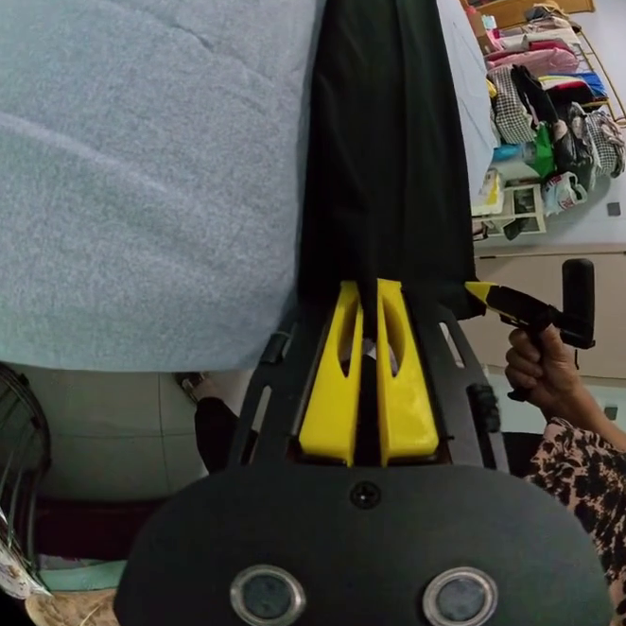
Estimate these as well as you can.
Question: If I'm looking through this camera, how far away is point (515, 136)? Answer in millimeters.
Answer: 1074

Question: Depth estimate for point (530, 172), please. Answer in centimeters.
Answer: 127.6

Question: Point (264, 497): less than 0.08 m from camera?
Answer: Yes

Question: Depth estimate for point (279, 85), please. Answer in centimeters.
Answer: 15.0

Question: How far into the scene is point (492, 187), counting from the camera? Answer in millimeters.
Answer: 1442

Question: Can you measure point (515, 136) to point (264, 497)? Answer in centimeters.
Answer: 195.2

